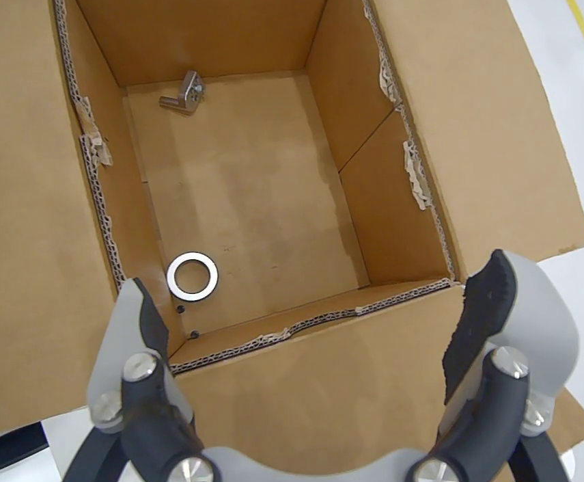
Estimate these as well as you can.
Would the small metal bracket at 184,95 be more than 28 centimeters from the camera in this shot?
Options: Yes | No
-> Yes
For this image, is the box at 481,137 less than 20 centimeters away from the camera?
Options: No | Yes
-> No
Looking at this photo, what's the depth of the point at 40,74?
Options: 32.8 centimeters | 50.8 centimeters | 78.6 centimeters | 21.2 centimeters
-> 21.2 centimeters
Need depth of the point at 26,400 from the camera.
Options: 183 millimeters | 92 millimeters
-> 183 millimeters
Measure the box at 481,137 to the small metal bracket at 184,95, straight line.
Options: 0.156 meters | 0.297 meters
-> 0.297 meters
